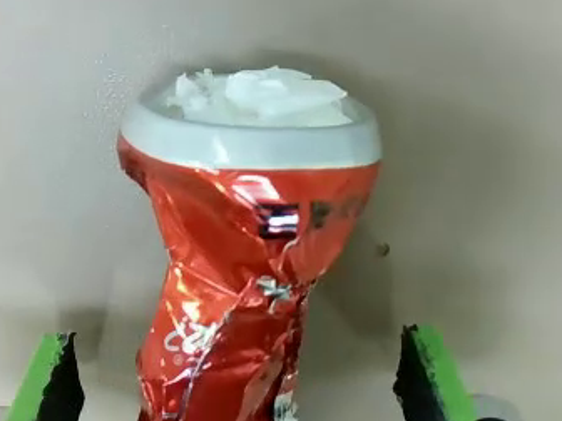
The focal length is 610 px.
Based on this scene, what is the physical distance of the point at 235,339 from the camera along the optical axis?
0.118 meters

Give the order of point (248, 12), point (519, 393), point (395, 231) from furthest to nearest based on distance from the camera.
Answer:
point (519, 393), point (395, 231), point (248, 12)

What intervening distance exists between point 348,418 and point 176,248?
0.093m

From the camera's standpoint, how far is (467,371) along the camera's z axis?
176 mm

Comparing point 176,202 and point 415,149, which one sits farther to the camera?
point 415,149

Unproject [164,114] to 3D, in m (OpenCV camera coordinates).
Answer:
(-0.021, -0.018, 0.108)

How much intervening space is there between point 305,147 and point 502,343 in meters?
0.108

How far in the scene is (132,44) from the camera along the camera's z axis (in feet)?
0.451

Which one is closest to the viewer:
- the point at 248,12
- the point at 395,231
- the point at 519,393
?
the point at 248,12

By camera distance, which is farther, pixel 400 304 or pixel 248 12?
pixel 400 304

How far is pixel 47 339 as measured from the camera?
5.19 inches

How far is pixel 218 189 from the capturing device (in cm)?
10.3

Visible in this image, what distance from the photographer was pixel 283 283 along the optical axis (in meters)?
0.113

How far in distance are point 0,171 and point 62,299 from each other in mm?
39

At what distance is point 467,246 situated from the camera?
6.41 inches

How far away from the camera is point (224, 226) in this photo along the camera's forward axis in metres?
0.106

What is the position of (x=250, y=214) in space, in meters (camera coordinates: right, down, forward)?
(-0.005, 0.001, 0.104)

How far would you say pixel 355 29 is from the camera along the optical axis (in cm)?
14.2

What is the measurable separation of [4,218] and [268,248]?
0.081 m

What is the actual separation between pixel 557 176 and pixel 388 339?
0.219ft

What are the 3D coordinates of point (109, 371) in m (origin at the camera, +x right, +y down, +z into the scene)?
(-0.048, 0.047, 0.164)

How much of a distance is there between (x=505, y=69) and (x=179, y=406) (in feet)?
0.377

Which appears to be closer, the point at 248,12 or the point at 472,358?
the point at 248,12
